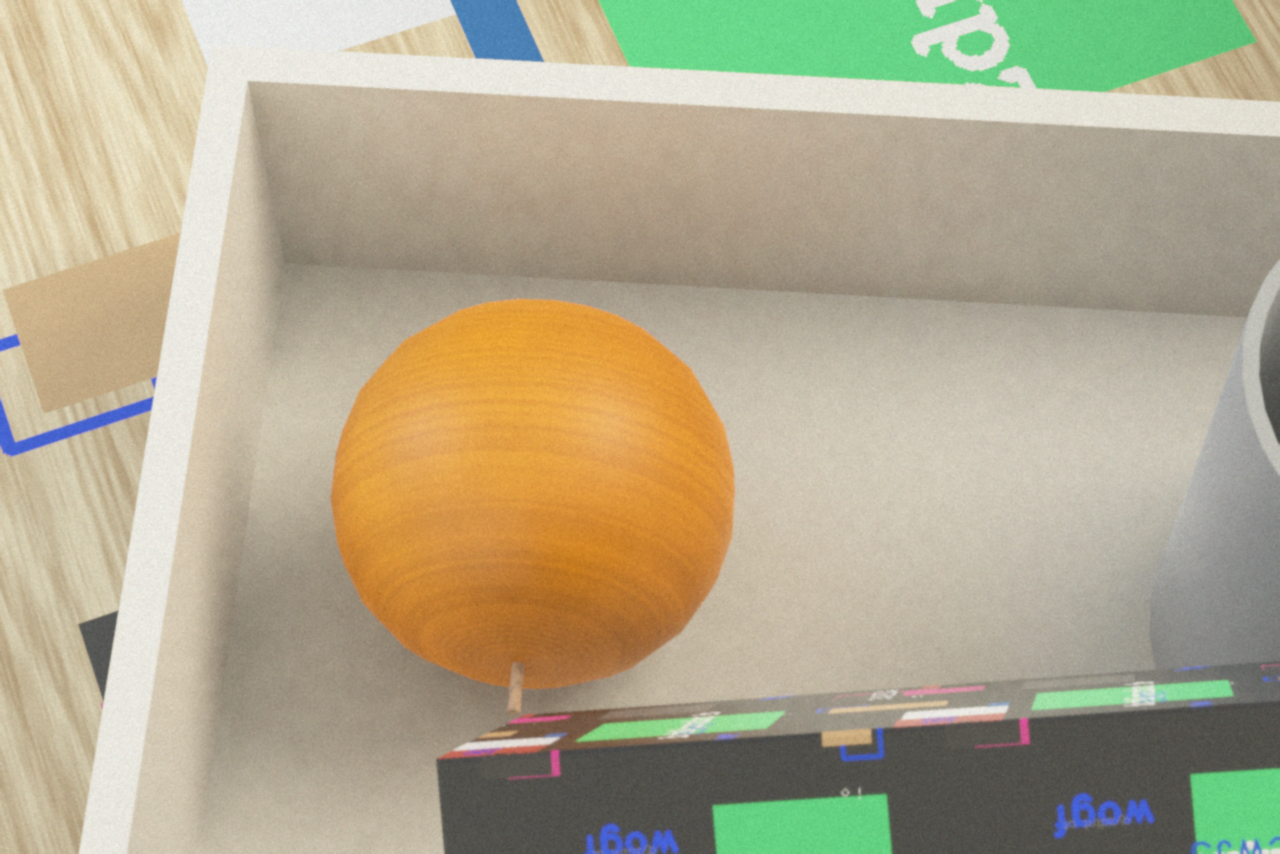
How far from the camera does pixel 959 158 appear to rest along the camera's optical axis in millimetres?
618

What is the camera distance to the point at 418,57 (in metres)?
0.612

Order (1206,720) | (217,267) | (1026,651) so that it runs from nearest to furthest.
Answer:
1. (1206,720)
2. (217,267)
3. (1026,651)

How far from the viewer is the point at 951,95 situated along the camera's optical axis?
60.8 centimetres

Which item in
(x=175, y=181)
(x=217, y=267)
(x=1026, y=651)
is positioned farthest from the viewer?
(x=175, y=181)

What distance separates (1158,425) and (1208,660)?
7.8 cm

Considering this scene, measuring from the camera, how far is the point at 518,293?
0.669 meters

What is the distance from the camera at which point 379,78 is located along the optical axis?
0.610 m

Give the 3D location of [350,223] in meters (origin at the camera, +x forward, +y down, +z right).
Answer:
(0.656, -0.045, -0.064)

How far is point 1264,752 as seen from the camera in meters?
0.452

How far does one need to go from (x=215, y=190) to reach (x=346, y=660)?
0.342 ft

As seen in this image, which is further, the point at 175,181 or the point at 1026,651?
the point at 175,181

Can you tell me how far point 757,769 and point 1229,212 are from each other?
0.720 ft

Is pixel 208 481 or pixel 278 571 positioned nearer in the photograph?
pixel 208 481

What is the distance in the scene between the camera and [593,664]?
584 millimetres

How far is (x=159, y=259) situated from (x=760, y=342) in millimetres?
139

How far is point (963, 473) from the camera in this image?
0.647 metres

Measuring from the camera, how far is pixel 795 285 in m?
0.667

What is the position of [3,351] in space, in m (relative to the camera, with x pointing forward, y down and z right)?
(0.665, -0.017, -0.143)

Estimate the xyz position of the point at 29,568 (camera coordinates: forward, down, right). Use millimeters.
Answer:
(640, 31, -132)

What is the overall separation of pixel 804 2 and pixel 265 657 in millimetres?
210

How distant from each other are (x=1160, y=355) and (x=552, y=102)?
0.153m

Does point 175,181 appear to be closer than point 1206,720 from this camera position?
No
